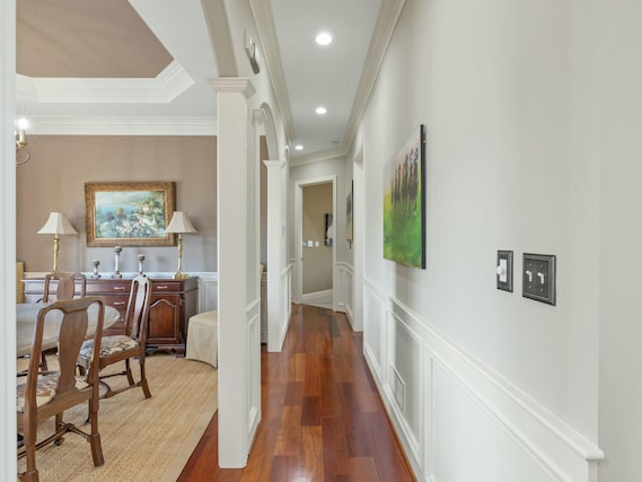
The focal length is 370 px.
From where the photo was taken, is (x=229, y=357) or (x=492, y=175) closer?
(x=492, y=175)

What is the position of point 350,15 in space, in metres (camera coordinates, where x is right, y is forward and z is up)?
(0.21, 2.71, 1.63)

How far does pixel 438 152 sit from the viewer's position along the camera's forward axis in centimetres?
171

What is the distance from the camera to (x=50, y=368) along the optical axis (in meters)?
3.85

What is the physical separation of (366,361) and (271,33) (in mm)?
3233

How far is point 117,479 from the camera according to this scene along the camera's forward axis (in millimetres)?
2076

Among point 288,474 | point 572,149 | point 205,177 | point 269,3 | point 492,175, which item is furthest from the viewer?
point 205,177

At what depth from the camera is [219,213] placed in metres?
2.17

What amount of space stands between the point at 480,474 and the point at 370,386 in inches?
85.2

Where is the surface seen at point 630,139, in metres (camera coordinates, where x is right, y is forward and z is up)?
(0.61, 0.74, 0.20)

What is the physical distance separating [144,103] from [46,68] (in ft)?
3.11

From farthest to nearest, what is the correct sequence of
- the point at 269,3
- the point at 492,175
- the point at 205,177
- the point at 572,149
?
the point at 205,177 > the point at 269,3 > the point at 492,175 > the point at 572,149

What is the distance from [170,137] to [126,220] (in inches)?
47.5

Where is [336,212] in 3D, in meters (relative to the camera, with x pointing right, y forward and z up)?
(0.28, 6.66, 0.50)

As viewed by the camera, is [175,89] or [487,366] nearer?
[487,366]

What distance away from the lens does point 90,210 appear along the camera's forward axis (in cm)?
477

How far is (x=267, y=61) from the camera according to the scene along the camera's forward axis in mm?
3276

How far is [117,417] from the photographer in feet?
9.19

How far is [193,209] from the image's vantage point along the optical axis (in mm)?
4831

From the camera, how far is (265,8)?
2.63 meters

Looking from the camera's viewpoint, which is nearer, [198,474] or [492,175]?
[492,175]

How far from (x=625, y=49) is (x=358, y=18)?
2407mm

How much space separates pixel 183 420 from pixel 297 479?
3.68 ft
